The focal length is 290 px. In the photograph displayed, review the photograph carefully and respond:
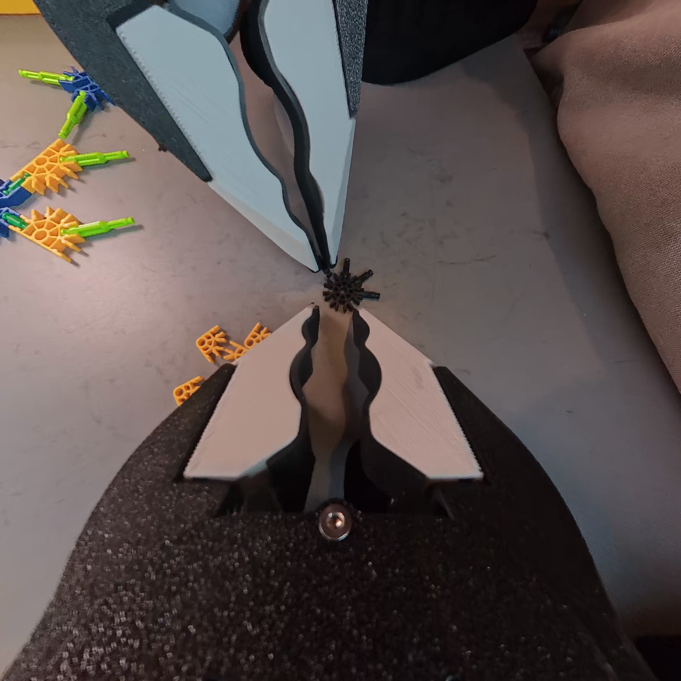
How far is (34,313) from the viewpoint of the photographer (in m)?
0.153

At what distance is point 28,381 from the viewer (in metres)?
0.143

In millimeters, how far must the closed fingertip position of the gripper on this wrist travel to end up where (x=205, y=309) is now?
74

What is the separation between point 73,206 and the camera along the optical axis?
0.171 metres

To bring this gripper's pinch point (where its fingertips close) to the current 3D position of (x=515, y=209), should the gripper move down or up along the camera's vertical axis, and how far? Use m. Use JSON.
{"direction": "up", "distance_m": 0.070}

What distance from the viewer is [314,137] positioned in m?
0.111

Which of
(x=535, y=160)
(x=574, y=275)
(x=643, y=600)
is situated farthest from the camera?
(x=535, y=160)

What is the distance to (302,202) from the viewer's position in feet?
0.588

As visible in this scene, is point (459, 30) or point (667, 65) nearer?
point (667, 65)

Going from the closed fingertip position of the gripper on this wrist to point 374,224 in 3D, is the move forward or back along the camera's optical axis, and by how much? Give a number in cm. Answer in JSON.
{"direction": "forward", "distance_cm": 2.4}

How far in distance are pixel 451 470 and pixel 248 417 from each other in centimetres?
5.2

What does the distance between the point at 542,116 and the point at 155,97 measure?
0.814ft

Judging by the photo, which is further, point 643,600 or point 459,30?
point 459,30

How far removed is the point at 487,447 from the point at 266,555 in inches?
2.13

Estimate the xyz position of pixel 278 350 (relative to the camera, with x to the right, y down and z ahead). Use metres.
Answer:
(-0.022, 0.004, 0.103)

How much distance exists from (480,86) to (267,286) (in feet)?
0.718

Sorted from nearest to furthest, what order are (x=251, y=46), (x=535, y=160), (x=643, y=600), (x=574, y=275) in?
(x=251, y=46)
(x=643, y=600)
(x=574, y=275)
(x=535, y=160)

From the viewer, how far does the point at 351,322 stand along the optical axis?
15.8cm

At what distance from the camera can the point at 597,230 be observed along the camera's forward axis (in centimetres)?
18.0

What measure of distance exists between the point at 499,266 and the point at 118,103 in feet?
0.606

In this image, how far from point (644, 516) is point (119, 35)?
0.271m

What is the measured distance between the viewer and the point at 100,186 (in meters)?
0.176

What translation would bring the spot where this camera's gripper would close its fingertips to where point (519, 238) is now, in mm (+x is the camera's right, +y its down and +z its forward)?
(111, -49, 24)

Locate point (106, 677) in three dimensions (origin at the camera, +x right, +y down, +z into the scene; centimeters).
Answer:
(-3.0, 4.3, 3.6)

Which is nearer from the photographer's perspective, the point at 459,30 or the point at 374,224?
the point at 374,224

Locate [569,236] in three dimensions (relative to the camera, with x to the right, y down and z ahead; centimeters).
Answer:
(14.3, -6.5, 17.8)

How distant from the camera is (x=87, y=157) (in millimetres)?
174
